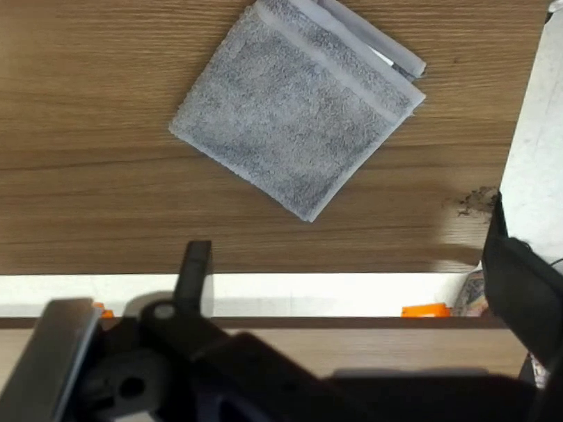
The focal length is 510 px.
Side to side, the width of the grey folded cloth is about 17.3 cm.
The actual distance between the grey folded cloth near (298,100) and the brown wood-grain desk near (30,160) is close to 28.2 cm.
